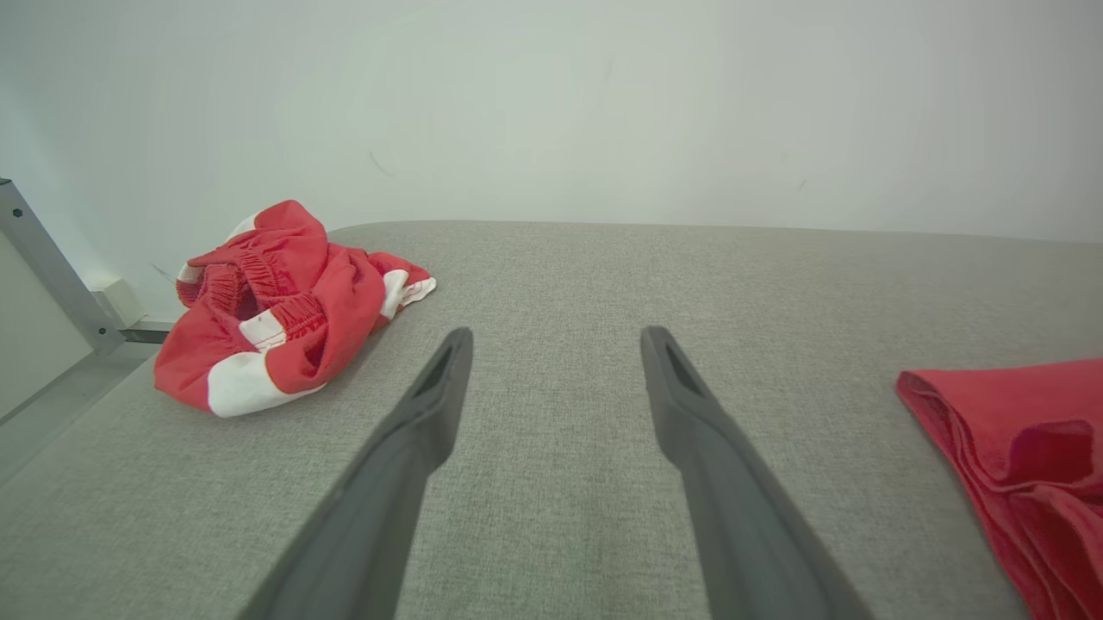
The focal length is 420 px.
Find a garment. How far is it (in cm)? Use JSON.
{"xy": [239, 367], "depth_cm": 20.5}
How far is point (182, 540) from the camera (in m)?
0.174
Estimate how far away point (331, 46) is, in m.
0.516
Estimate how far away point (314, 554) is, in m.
0.055
